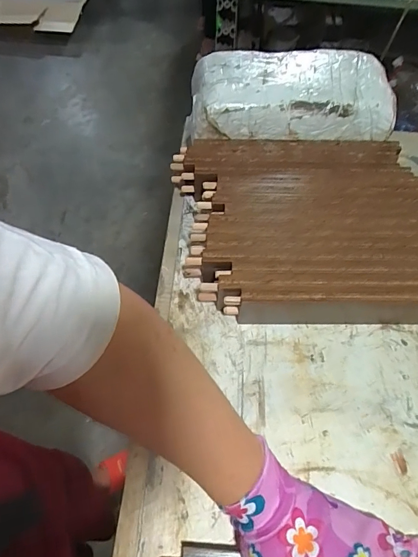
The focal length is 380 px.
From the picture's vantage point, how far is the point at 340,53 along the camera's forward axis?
460 mm

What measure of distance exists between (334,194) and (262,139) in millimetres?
113

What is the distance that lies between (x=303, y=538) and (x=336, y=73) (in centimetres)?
47.2

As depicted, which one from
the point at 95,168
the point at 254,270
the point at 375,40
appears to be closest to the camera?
the point at 254,270

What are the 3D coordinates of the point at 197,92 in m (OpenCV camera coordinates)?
(-0.014, -0.226, 0.459)

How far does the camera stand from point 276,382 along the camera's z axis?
0.363m

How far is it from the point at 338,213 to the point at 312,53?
0.203 meters

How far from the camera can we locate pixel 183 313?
1.314ft

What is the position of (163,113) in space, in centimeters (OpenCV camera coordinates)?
(-23.0, -84.0, 192.1)

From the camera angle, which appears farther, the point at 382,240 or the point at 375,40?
the point at 375,40

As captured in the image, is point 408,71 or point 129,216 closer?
point 408,71

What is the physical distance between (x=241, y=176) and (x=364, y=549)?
358 mm

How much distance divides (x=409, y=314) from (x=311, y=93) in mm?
270

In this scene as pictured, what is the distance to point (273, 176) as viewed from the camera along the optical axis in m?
0.436

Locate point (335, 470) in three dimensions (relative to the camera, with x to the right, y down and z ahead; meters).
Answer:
(0.109, 0.165, 0.326)

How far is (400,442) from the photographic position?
339 millimetres

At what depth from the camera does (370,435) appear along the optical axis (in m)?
0.342

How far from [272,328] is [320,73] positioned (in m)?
0.307

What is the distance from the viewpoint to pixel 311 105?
0.435 meters

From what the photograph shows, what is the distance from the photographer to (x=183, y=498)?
0.312 m

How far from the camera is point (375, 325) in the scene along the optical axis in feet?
1.302

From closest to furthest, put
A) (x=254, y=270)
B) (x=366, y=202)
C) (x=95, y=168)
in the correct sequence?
(x=254, y=270), (x=366, y=202), (x=95, y=168)
